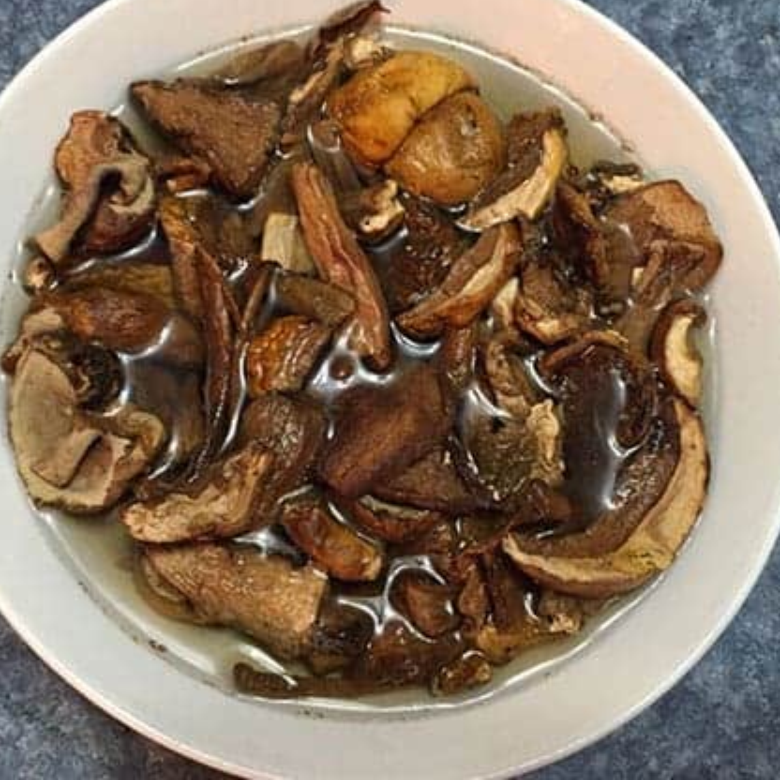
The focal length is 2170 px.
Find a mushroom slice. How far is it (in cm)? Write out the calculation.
Pixel: (645, 535)
Endpoints: (559, 591), (709, 464)
Size in the image = √((709 - 559)² + (591 - 464)²) = 197 px
True size ≈ 3.9 cm
Distance from the camera = focal length · true size / size in the image = 2170 · 3.9 / 197 = 43.0 cm
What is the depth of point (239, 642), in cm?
43.6
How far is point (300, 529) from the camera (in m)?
0.428
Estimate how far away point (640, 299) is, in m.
0.445
